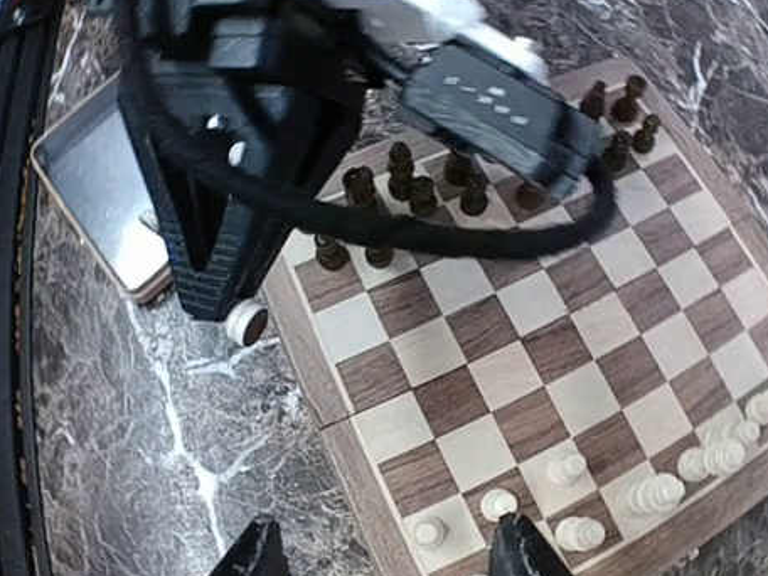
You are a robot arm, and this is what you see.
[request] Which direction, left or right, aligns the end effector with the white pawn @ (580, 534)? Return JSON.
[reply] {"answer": "right"}
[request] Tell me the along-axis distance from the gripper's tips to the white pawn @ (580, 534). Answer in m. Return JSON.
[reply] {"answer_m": 0.090}
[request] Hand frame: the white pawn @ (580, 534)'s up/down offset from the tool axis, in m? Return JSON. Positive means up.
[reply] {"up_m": -0.129}
